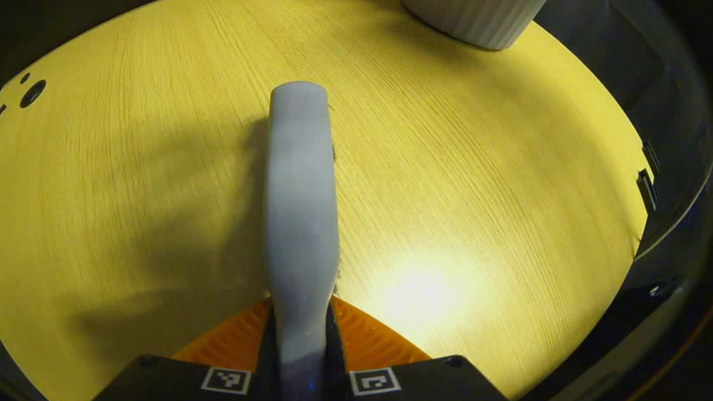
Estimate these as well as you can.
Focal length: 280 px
Depth of the yellow wooden desktop @ [115, 207] from the viewer? A rough figure will do.
=> 15 centimeters
Depth of point [120, 198] from the viewer? A rough figure will do.
=> 15 centimeters
Depth of point [67, 149] from the viewer? A rough figure will do.
=> 14 centimeters
Depth of point [155, 109] from the viewer? A rough figure will do.
=> 18 centimeters
Depth of point [258, 361] from the viewer? A rough figure will do.
=> 8 centimeters
Depth of point [418, 240] from the viewer? A rough figure will do.
=> 20 centimeters
